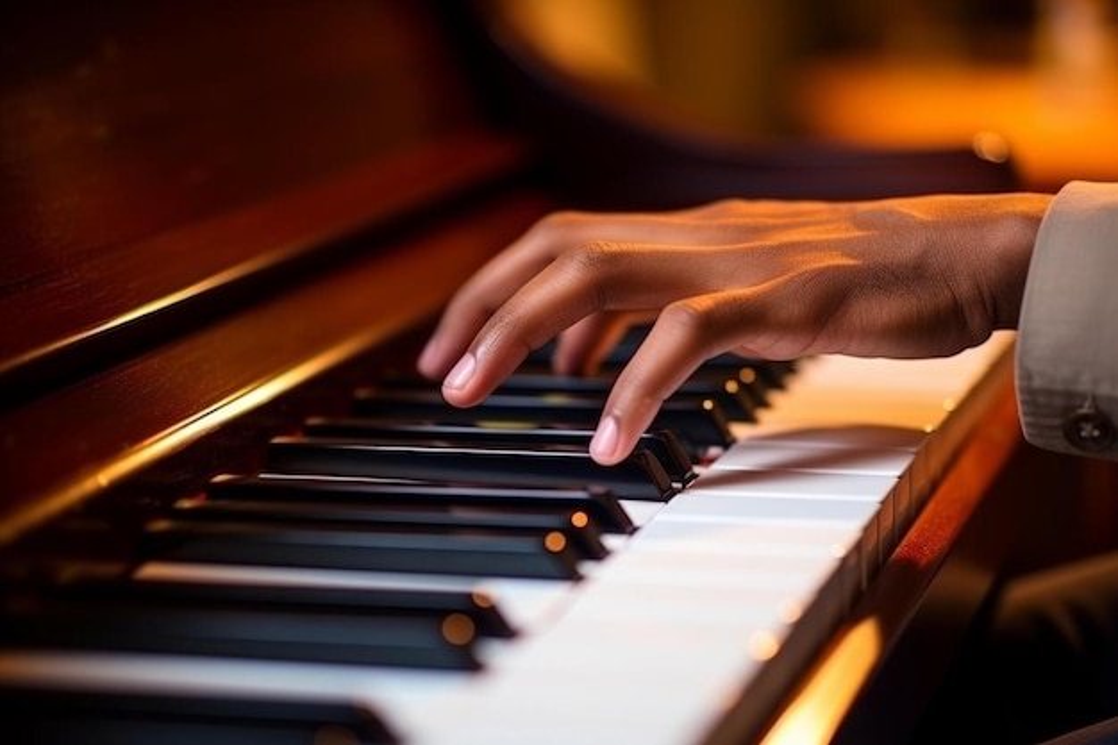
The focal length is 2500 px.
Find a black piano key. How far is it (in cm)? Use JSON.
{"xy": [272, 597], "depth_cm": 48.2}
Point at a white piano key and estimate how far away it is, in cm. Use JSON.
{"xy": [774, 508], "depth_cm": 53.4}
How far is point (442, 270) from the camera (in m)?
0.684
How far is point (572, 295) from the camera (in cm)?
56.5
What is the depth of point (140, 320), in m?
0.555
